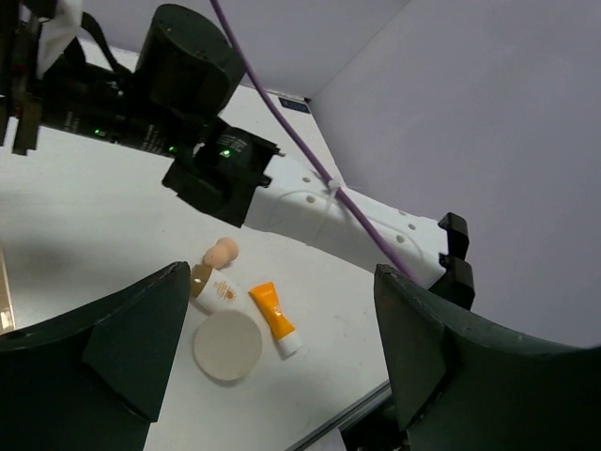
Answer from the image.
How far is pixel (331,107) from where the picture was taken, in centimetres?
about 101.8 centimetres
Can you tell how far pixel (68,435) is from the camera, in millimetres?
about 74 millimetres
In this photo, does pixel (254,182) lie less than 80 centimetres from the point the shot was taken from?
yes
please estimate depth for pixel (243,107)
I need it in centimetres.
about 80.9 centimetres
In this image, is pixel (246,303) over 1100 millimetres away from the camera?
no
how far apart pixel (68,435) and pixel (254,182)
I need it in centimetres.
about 24.6 centimetres
